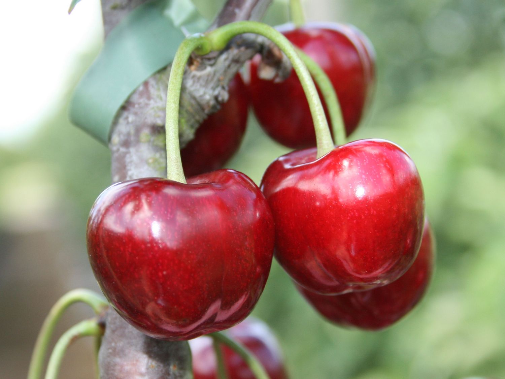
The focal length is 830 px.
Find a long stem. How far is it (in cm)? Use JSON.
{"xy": [174, 103], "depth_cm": 12.4}
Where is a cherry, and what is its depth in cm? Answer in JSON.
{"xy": [182, 251], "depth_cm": 11.9}
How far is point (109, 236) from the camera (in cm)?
12.0
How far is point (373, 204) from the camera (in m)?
0.130
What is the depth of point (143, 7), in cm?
14.4
